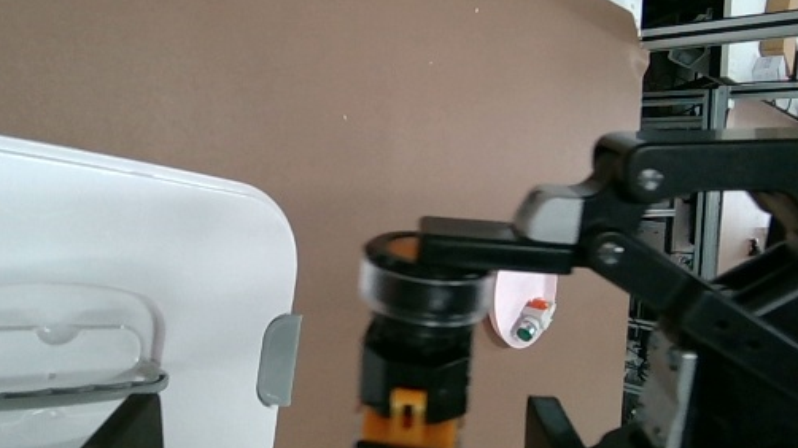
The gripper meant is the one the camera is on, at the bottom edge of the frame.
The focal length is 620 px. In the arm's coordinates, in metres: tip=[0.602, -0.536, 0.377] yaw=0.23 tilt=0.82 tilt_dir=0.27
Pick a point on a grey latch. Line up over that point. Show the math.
Grey latch: at (278, 350)
Going straight down, the gripper lands at: (41, 305)
Gap right in the image ≈ 0.148 m
Gap up in the image ≈ -0.058 m
Image right, in the arm's axes = (cos(yaw), sin(yaw)) = (cos(0.23), sin(0.23)) = (0.974, 0.228)
Image up, in the arm's axes = (-sin(yaw), cos(yaw)) = (-0.228, 0.974)
Move = gap right × image right + gap up × image up = 0.148 × (0.974, 0.228) + (-0.058) × (-0.228, 0.974) = (0.157, -0.023) m
Goal = tip + move = (0.602, -0.536) + (0.157, -0.023) = (0.759, -0.559) m
Length of the move = √(0.157² + (-0.023)²) = 0.159 m
Lined up to begin with (within 0.02 m)? 0.159 ≥ 0.02, so no
